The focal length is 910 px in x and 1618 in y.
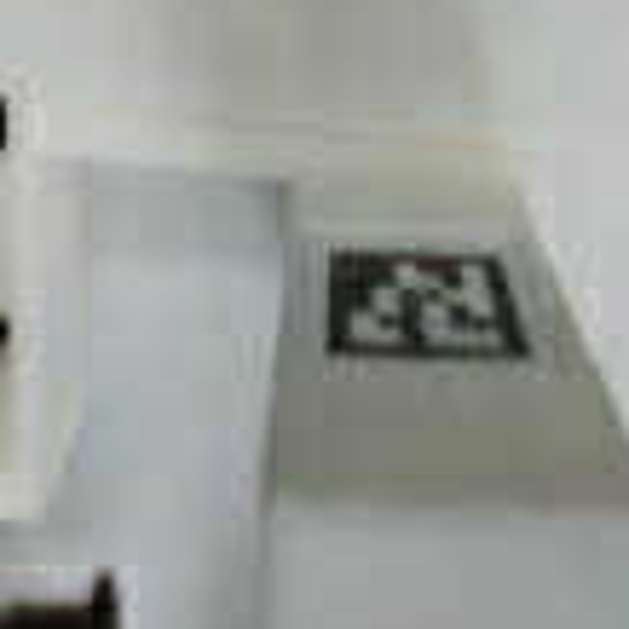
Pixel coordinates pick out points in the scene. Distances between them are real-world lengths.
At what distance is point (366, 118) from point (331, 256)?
0.90 inches

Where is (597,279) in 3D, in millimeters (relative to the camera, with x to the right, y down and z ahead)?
(39, -3, 125)

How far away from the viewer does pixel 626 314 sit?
0.412 feet

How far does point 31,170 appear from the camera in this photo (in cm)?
12.7

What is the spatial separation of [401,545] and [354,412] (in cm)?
1.2

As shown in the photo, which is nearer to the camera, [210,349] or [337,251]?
[337,251]

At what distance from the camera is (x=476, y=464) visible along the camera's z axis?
0.072 metres

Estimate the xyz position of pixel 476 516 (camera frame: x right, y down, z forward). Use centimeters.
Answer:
(1.2, 0.8, 6.7)

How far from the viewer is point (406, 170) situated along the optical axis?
12.3cm

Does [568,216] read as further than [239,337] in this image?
No

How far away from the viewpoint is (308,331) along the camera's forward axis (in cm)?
9.0

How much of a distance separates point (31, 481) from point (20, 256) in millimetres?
19

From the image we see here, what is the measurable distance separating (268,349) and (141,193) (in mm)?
26

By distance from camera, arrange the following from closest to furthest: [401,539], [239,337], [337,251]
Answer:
[401,539], [337,251], [239,337]

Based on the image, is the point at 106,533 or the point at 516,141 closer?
the point at 516,141

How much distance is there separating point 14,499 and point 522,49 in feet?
0.264

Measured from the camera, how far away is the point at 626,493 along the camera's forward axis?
0.069 m

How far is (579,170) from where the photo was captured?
0.402ft

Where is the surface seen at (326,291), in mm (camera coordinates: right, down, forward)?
(1, -1, 97)

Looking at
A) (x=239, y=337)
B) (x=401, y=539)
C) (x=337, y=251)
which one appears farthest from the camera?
(x=239, y=337)

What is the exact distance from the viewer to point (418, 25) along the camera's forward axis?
12.0cm

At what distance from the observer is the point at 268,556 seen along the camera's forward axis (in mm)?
69
